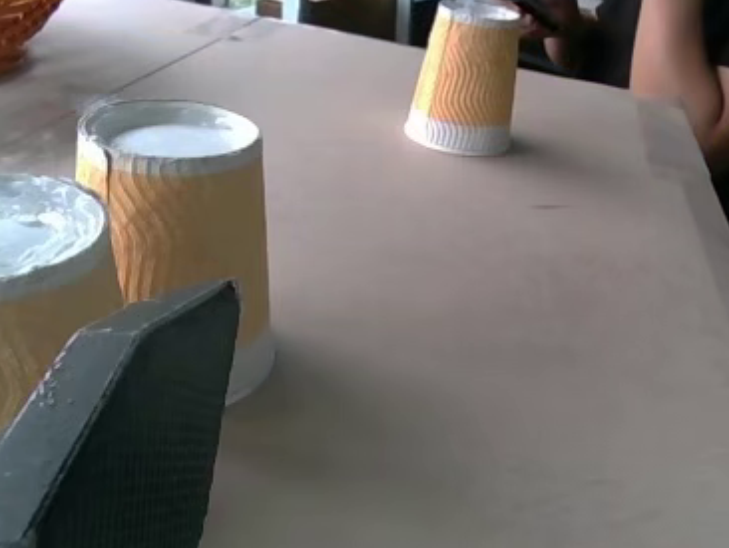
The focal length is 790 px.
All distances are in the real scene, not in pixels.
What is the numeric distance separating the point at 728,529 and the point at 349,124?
0.346 metres

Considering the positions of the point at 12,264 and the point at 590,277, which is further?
the point at 590,277

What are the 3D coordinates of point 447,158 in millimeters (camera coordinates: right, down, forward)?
(51, -70, 475)

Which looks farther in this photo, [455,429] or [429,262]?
[429,262]

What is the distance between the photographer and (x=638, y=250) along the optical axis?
0.399m

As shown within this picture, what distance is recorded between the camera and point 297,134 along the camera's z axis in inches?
18.92

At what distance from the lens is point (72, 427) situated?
6.6 cm

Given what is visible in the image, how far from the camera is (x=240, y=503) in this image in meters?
0.227

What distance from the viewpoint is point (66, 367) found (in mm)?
74

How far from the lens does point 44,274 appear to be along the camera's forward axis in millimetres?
170

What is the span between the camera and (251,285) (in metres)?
0.258

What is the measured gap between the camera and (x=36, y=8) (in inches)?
18.80

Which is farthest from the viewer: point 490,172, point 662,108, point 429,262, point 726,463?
point 662,108

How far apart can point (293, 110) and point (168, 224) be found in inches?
11.65

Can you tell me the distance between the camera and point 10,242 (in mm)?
179

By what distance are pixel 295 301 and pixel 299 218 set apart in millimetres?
75

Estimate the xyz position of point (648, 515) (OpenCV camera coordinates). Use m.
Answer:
(0.087, 0.074, 0.236)

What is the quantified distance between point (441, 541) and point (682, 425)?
0.111 m

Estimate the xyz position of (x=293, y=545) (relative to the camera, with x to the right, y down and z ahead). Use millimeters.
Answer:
(-18, 72, 215)

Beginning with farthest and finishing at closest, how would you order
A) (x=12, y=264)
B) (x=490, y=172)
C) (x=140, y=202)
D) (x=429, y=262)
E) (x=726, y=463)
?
(x=490, y=172) > (x=429, y=262) > (x=726, y=463) > (x=140, y=202) > (x=12, y=264)

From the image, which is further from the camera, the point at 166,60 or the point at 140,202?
the point at 166,60

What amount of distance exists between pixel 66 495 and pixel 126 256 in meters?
0.183

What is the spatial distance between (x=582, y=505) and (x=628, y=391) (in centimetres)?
6.8
